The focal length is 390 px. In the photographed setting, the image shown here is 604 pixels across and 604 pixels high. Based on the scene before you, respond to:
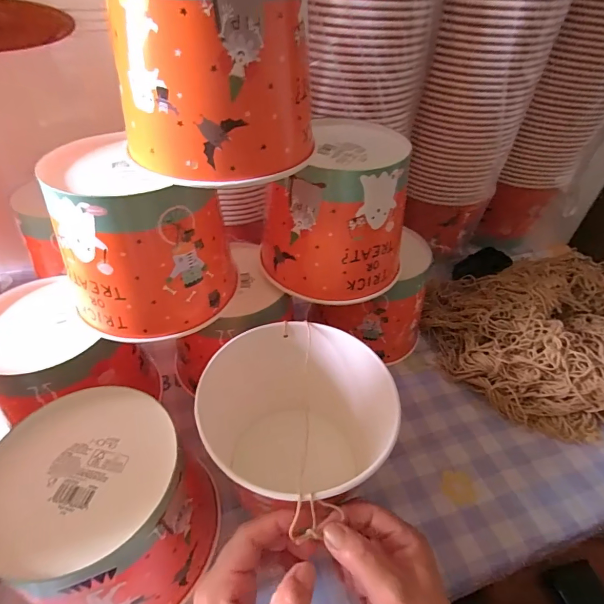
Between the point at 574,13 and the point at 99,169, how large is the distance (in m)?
0.619

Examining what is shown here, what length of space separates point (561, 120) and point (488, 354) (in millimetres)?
376

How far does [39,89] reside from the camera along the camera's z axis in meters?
0.707

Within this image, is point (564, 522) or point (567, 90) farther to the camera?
point (567, 90)

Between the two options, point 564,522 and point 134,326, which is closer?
point 134,326

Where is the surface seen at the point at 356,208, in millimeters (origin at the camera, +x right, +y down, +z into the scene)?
(47, -82, 338)

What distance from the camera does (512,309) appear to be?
20.16 inches

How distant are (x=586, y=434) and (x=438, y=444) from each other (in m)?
0.175

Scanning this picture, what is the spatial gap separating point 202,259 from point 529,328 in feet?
1.326

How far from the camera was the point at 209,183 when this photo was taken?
286 millimetres

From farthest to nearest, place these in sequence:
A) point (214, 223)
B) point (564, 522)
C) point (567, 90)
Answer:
point (567, 90)
point (564, 522)
point (214, 223)

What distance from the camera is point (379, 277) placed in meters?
0.396

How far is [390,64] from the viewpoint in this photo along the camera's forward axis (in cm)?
40.0

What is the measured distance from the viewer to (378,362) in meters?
0.345

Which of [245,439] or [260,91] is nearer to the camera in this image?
[260,91]

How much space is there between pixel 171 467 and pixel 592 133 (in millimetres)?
679

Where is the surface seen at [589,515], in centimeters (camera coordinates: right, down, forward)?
(28.7, 21.3, 38.6)

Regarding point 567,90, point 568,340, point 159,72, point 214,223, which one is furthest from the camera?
point 567,90

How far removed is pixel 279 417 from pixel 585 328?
431 millimetres

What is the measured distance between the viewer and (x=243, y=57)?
0.242m

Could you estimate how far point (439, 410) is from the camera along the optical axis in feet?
1.520

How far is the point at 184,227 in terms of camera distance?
0.306m

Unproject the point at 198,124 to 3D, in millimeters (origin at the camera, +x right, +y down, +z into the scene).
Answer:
(-70, -119, 258)
